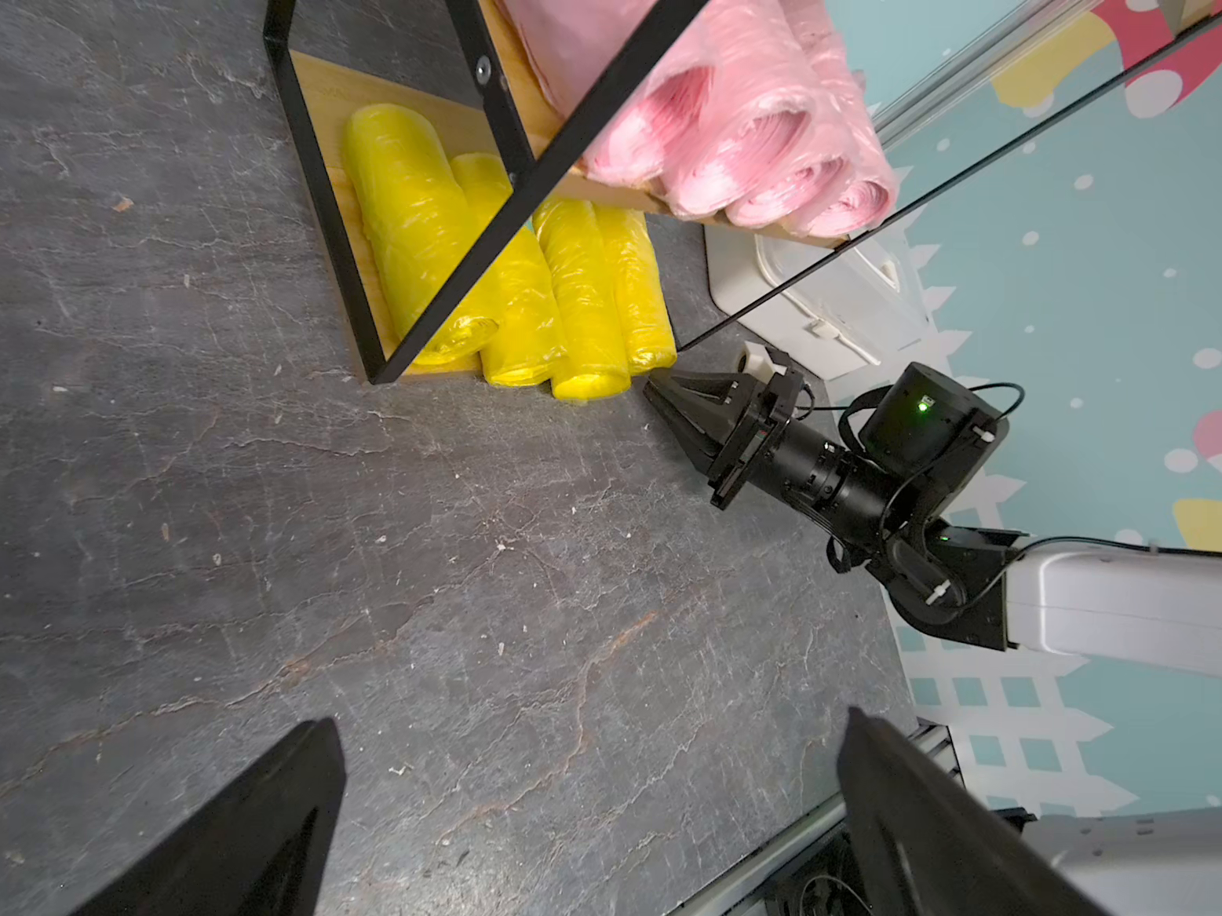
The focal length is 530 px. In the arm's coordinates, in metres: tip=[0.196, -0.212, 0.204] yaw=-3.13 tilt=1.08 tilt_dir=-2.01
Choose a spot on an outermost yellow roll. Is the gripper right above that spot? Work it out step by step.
Outermost yellow roll: at (417, 217)
Going straight down, the gripper lands at: (308, 738)
Offset right in the image: about -0.010 m, ignoring height (the point only appears right of the landing spot because of the viewpoint)
Offset up in the image: about 0.230 m
Image right, in the arm's axes = (cos(yaw), sin(yaw)) = (cos(-3.13), sin(-3.13)) = (-1.000, -0.012)
Image up, in the arm's axes = (-sin(yaw), cos(yaw)) = (0.012, -1.000)
Move = offset right * image right + offset up * image up = -0.010 * (-1.000, -0.012) + 0.230 * (0.012, -1.000) = (0.013, -0.230) m
Target = tip + move = (0.196, -0.212) + (0.013, -0.230) = (0.209, -0.442) m
Distance to move = sqrt(0.013^2 + (-0.230)^2) = 0.230 m
Lined up (within 0.02 m)? 0.230 >= 0.02, so no
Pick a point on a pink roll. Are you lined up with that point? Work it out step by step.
Pink roll: at (757, 115)
Going straight down, the gripper lands at: (308, 738)
Offset right in the image: about 0.044 m
Offset up in the image: about 0.171 m
Image right, in the arm's axes = (cos(yaw), sin(yaw)) = (cos(-3.13), sin(-3.13)) = (-1.000, -0.012)
Image up, in the arm's axes = (-sin(yaw), cos(yaw)) = (0.012, -1.000)
Move = offset right * image right + offset up * image up = 0.044 * (-1.000, -0.012) + 0.171 * (0.012, -1.000) = (-0.042, -0.172) m
Target = tip + move = (0.196, -0.212) + (-0.042, -0.172) = (0.154, -0.384) m
Distance to move = sqrt((-0.042)^2 + (-0.172)^2) = 0.177 m
Lined up (within 0.02 m)? 0.177 >= 0.02, so no
